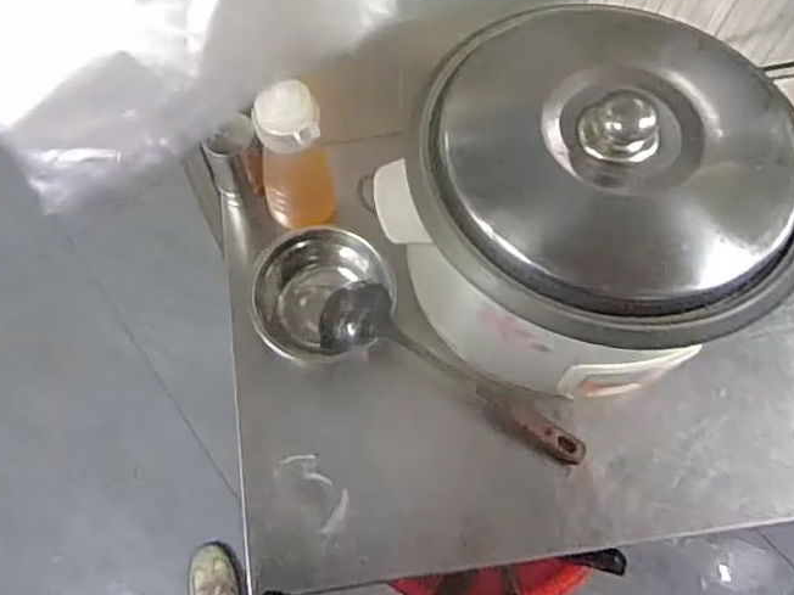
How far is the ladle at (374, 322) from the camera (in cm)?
73.5
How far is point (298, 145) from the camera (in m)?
0.741
